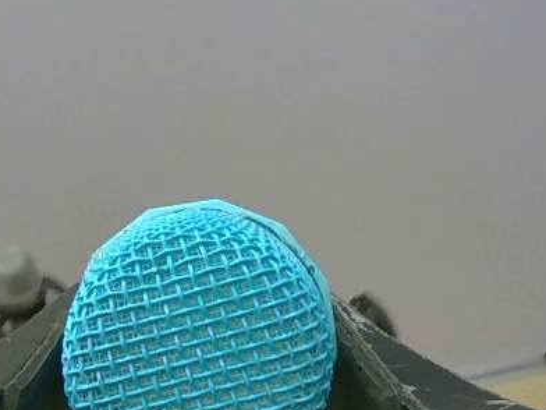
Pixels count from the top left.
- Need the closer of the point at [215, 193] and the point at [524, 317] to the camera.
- the point at [215, 193]
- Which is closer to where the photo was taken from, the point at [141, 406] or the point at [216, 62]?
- the point at [141, 406]
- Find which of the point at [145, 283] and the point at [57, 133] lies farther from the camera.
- the point at [57, 133]
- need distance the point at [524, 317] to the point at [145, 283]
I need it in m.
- 0.768 m
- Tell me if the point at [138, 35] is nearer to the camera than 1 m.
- yes
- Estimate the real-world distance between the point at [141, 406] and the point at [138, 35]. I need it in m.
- 0.547 m
